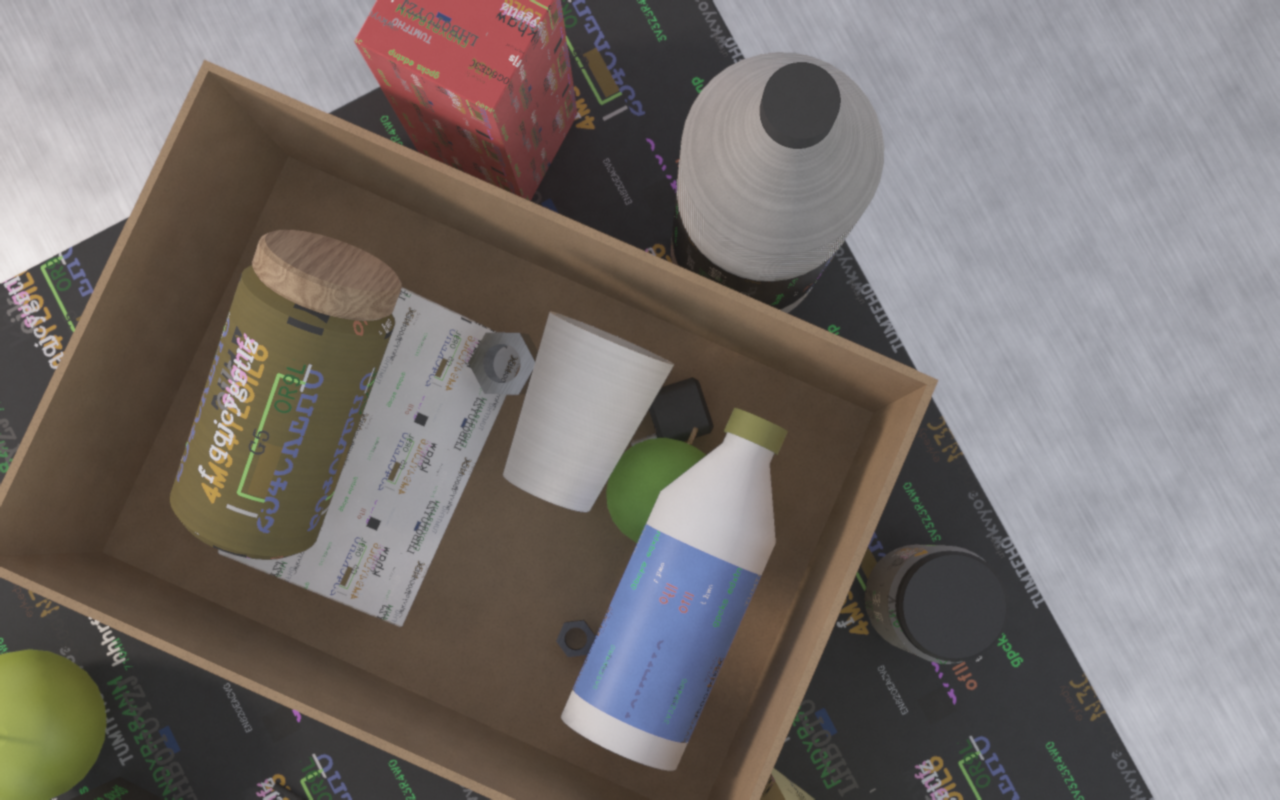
The estimated depth of the spot at (632, 563) from the camera is 0.779 meters.
Relative to the camera, the spot at (19, 526) sits at a depth of 0.747 meters.
Between the box @ (476, 82) and the plug @ (679, 412), the greater distance from the camera belongs to the plug.
